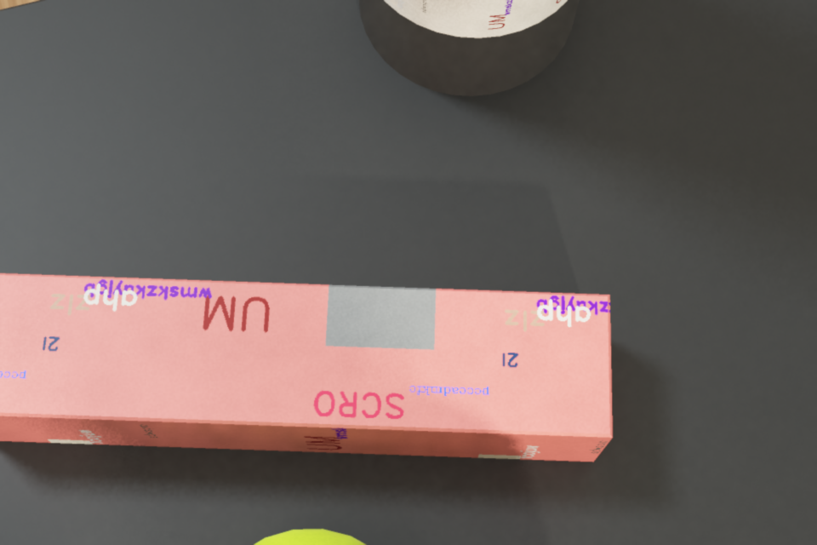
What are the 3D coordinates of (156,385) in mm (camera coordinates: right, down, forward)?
(-72, 32, 366)

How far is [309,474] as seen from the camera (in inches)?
15.61

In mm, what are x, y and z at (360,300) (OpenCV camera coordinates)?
(-14, 8, 375)

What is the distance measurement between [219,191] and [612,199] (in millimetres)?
130

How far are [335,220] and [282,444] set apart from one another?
79mm

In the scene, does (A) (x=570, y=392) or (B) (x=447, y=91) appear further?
(B) (x=447, y=91)

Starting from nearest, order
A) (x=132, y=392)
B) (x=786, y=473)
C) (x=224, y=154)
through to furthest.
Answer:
(x=132, y=392) → (x=786, y=473) → (x=224, y=154)

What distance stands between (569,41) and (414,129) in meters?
0.063

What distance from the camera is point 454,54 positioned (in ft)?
1.355

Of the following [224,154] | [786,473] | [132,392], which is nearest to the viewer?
[132,392]

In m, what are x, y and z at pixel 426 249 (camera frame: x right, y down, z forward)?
(0.006, -0.008, 0.421)

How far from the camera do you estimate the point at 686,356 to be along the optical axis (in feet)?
1.346

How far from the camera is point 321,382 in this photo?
36.7cm

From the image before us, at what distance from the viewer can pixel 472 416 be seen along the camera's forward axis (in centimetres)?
36.4

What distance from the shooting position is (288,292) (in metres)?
0.376

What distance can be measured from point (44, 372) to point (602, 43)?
0.217 meters

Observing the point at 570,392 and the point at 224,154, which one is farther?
the point at 224,154

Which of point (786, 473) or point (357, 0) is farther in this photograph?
point (357, 0)

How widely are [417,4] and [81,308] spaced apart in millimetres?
135

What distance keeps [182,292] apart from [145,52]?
109 mm

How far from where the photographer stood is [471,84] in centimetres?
43.1

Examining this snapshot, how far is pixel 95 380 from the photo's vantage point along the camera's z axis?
1.202ft

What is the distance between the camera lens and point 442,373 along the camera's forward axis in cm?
36.8
